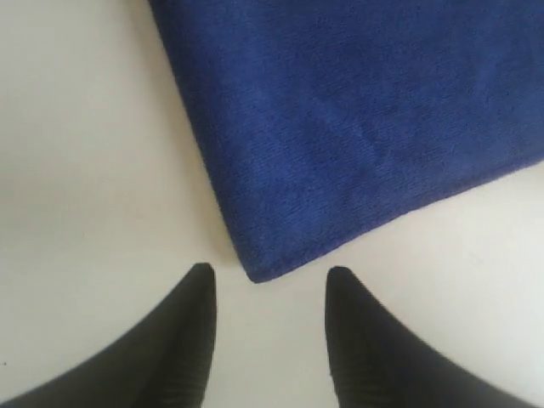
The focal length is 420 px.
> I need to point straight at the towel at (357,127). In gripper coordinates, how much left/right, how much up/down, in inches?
right by 1.4in and up by 1.4in
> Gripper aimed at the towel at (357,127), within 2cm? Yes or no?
no
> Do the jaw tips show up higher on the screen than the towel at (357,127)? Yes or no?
no
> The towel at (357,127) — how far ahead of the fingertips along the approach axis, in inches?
2.4in
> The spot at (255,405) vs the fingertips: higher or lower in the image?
lower
